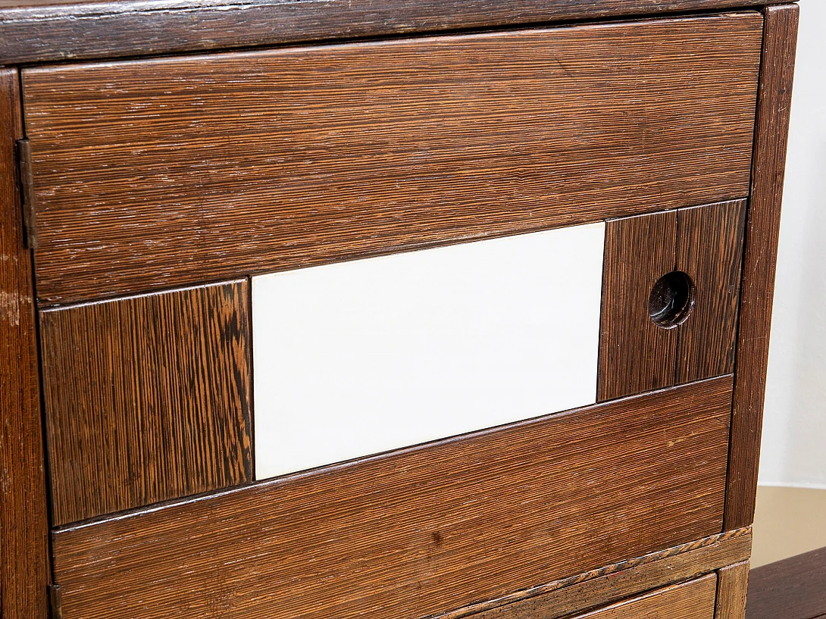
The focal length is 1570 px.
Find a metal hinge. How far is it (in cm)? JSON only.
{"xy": [26, 191], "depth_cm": 70.5}
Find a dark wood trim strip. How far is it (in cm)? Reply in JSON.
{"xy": [759, 261], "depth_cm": 92.1}
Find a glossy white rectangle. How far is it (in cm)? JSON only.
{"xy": [423, 345], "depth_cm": 82.4}
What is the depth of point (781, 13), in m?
0.872
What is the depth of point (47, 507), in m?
0.748
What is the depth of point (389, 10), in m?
0.760
